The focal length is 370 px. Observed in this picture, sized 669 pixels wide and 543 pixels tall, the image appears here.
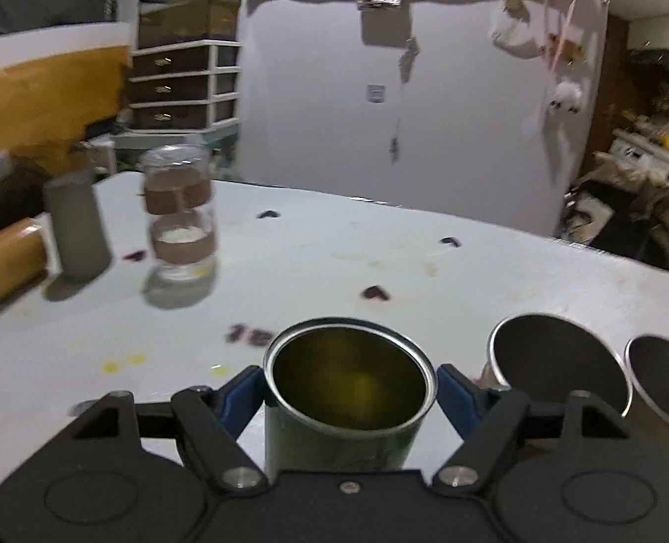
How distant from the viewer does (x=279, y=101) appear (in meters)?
1.12

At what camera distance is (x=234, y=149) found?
1.21 meters

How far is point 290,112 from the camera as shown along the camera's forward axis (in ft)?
3.72

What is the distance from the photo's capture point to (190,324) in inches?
12.34

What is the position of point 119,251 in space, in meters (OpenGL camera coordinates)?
(-0.273, 0.026, -0.412)

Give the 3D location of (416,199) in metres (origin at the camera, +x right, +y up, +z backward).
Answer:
(0.264, 0.234, -1.163)

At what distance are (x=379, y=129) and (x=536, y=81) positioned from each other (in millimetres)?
513

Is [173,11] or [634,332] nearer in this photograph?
[634,332]

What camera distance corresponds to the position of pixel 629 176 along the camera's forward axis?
84.7 centimetres

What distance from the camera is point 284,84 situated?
1.09 metres

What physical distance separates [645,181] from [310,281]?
1136mm

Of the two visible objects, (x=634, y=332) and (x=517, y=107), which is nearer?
(x=634, y=332)

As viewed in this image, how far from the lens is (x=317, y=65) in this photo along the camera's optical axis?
1.03m

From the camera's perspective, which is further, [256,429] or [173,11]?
[173,11]

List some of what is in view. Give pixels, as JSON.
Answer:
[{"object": "green cup", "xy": [350, 396]}]

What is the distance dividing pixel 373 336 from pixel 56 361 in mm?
285

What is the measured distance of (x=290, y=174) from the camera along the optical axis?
1.24 meters

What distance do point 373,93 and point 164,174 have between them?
0.89 m
